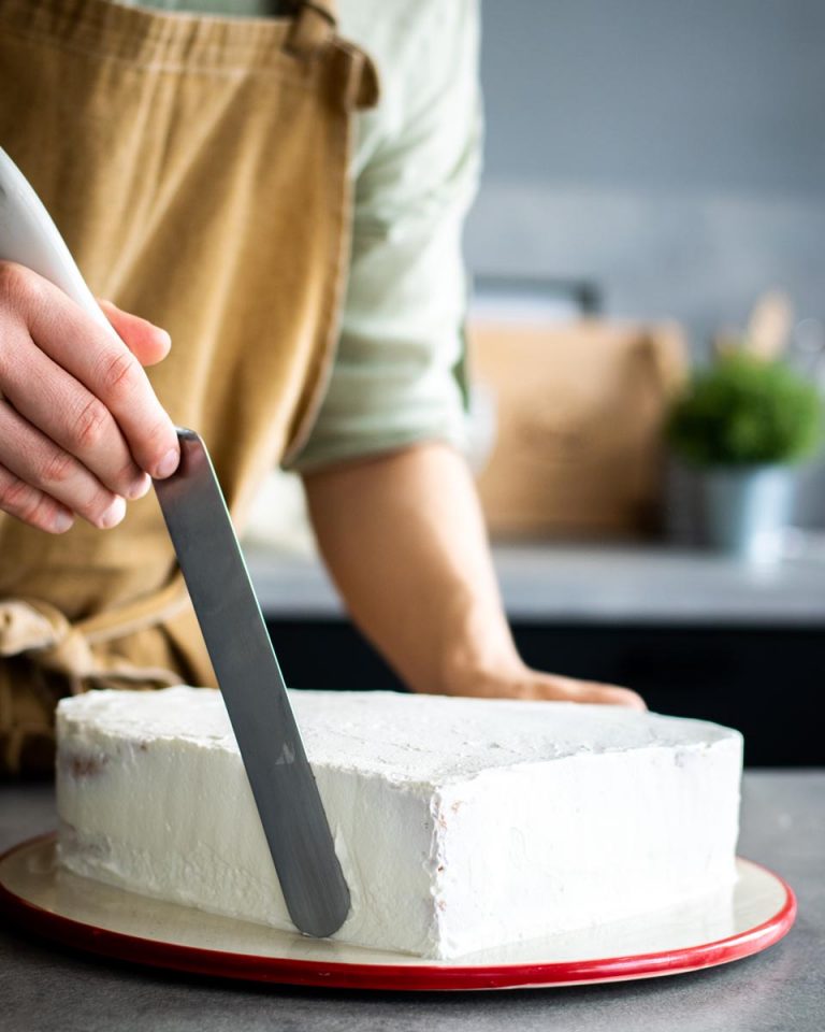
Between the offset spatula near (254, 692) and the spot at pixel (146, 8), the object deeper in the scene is the spot at pixel (146, 8).
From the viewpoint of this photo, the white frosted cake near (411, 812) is 0.789 metres away.
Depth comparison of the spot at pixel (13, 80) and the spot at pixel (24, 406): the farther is the spot at pixel (13, 80).
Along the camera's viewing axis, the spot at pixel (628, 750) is 0.845 metres out.
